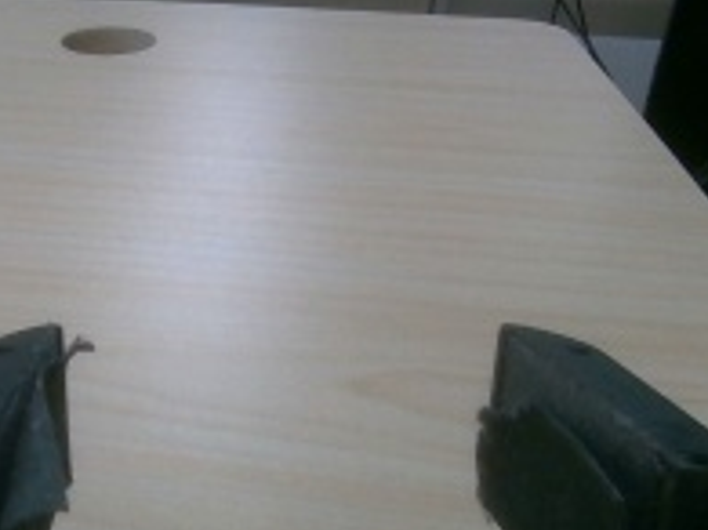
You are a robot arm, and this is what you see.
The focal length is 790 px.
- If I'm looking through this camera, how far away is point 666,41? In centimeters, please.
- It's roughly 130.4 centimetres from the lens.
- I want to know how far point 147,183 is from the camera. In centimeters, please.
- Around 30.0 centimetres.
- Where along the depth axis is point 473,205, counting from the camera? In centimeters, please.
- Roughly 31.6 centimetres.
